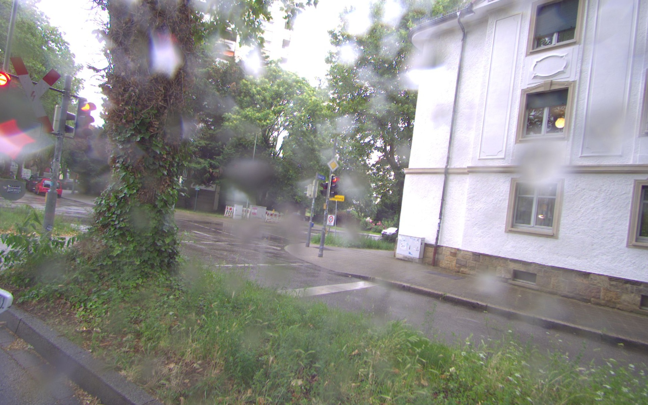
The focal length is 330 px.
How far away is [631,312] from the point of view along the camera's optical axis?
8894mm

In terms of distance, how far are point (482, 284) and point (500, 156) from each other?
450 centimetres

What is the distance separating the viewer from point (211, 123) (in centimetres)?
3494

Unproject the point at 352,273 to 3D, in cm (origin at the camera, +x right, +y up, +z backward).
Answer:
(82, -181, -1012)

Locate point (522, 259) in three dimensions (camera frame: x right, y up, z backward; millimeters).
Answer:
(6511, -1515, -11021)

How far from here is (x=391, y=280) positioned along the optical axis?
9320mm

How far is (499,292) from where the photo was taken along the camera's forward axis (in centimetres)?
955

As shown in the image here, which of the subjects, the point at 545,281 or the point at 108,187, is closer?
the point at 545,281

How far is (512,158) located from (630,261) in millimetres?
4317

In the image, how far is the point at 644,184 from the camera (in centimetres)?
903

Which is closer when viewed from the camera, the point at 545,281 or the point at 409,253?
the point at 545,281

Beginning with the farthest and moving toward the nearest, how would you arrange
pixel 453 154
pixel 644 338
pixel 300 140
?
pixel 300 140 > pixel 453 154 > pixel 644 338

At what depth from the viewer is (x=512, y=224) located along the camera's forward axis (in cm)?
1140

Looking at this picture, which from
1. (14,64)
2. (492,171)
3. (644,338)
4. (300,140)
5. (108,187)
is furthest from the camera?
(108,187)

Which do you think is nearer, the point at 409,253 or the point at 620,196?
the point at 620,196

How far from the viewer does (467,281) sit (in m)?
10.9

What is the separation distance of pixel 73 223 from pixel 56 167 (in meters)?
3.25

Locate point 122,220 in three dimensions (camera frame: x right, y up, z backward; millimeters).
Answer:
(-2505, -110, -4113)

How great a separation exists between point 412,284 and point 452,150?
262 inches

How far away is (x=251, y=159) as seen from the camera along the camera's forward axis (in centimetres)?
3307

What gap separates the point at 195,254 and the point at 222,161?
24.5 meters

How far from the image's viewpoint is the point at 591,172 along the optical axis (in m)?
9.85

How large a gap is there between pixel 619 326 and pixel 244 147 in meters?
34.8
